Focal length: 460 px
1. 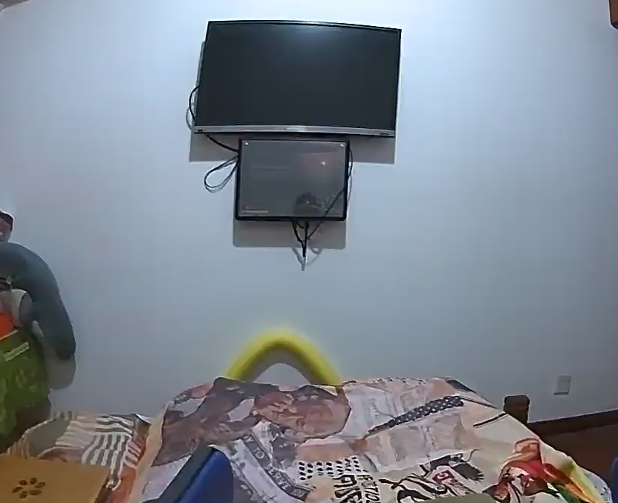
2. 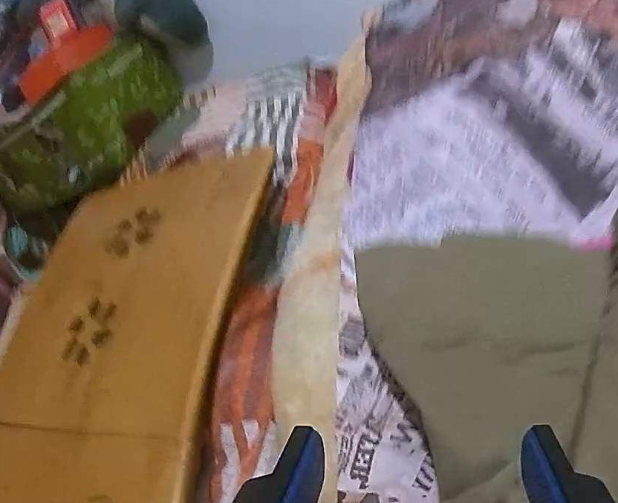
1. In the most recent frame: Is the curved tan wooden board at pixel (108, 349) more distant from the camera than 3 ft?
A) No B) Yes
A
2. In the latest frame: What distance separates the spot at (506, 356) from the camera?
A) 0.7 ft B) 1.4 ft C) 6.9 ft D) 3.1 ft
A
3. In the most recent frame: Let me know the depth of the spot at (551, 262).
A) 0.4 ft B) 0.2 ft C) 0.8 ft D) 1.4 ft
C
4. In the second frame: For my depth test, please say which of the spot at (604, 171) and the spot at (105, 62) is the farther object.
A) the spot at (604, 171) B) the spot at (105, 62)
B
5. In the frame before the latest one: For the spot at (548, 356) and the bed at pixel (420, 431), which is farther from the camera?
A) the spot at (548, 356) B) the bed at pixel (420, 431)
A
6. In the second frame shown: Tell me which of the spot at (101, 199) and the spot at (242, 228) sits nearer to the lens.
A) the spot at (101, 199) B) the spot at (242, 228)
B
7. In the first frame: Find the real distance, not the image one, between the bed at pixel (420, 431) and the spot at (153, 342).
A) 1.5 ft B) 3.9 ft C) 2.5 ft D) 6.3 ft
B
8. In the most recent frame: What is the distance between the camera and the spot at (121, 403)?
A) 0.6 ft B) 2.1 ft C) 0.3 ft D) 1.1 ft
D
